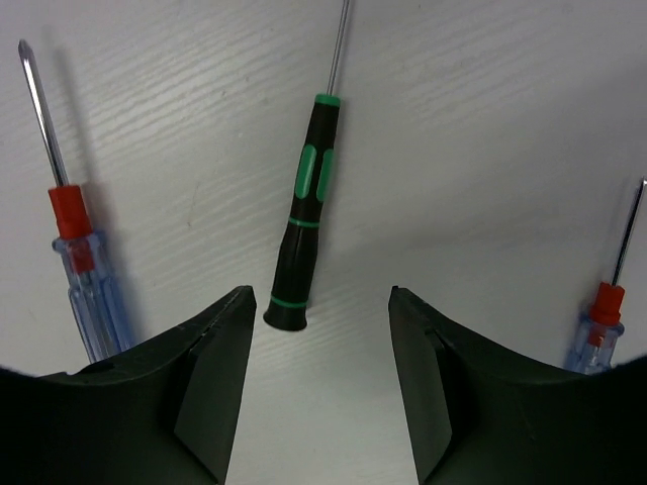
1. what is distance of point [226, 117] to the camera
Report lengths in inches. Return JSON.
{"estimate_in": 6.3}
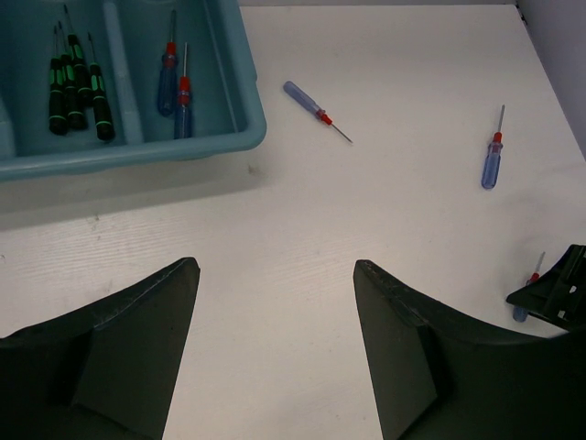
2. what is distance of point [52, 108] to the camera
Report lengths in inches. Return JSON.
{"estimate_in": 15.5}
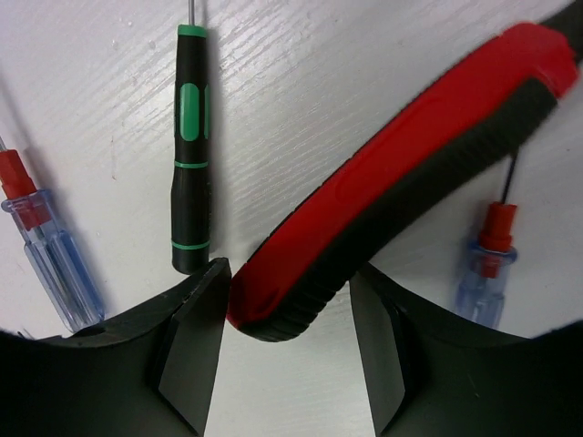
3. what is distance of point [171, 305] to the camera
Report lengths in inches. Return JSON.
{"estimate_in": 3.7}
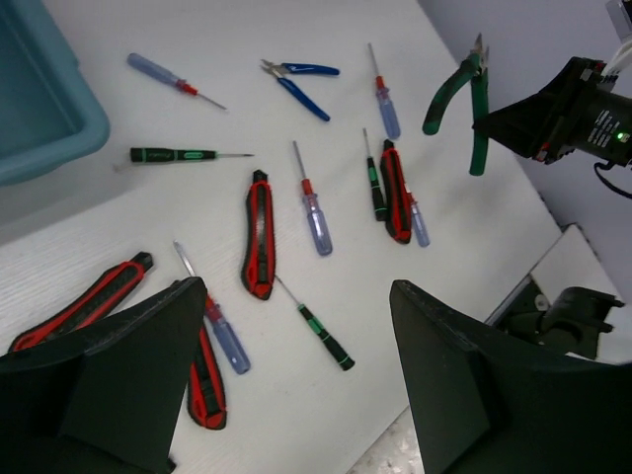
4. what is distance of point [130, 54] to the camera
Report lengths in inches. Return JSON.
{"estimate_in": 17.7}
